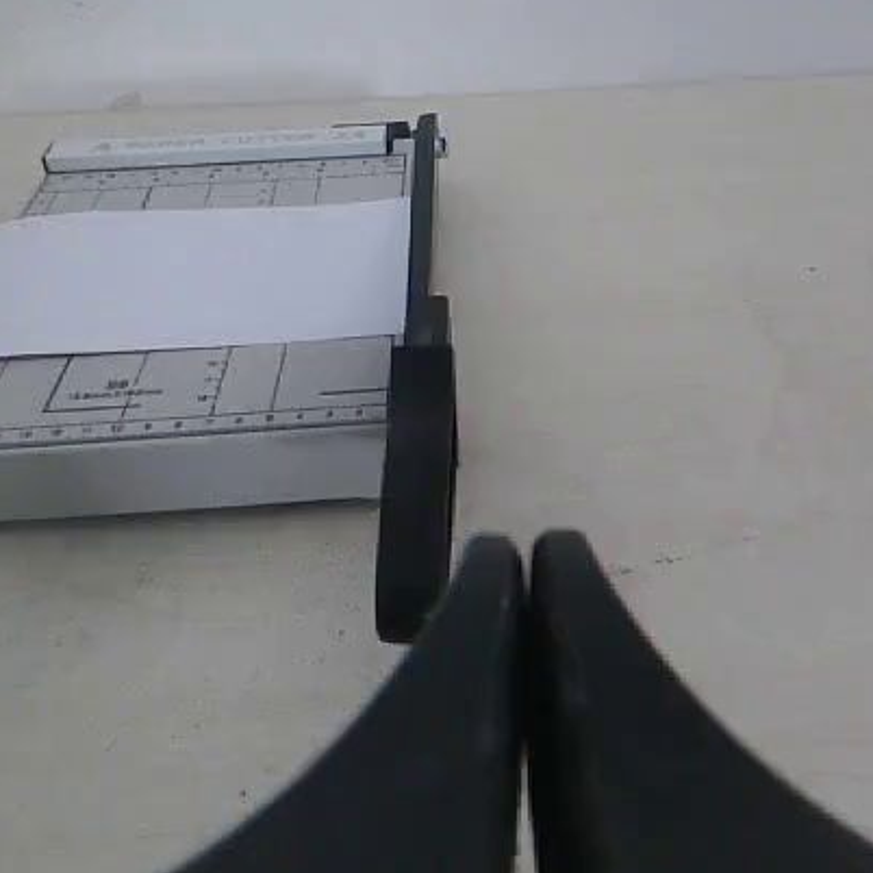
(1) How deep is the white paper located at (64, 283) relative to the fingertips, in the gripper's pointing direction (centimetres)?
Solution: 31.5 cm
(2) sideways move needed to align with the white paper (centimetres)?
Solution: left 18.5 cm
